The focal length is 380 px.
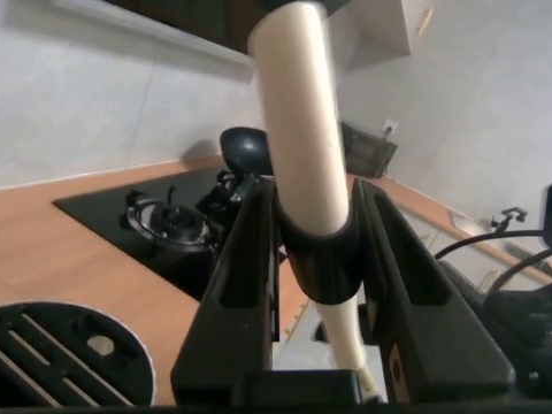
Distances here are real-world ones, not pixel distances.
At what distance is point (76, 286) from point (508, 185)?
181.8 centimetres

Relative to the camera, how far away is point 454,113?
68.05 inches

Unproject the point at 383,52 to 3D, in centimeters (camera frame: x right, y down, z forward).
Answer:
(52.9, -75.9, 181.9)

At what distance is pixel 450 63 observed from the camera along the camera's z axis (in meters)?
1.703

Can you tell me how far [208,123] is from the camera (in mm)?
1213

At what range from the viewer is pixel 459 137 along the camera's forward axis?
1.750m

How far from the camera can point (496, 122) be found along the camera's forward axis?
1.671 meters

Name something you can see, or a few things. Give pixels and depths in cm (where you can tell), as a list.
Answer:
- black gas hob [170, 219]: 80.6 cm
- handle [301, 137]

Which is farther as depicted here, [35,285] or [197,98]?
[197,98]

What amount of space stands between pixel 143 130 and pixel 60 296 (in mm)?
548

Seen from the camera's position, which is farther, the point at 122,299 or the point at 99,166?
the point at 99,166

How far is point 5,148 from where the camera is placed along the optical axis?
728 mm

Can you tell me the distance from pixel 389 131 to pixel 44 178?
153.5 centimetres

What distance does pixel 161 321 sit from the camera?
1.965ft

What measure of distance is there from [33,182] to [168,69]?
0.404m

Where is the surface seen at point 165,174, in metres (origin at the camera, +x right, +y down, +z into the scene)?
(-0.314, -0.094, 1.080)

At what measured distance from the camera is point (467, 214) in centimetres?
181.0

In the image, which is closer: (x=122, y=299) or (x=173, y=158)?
(x=122, y=299)
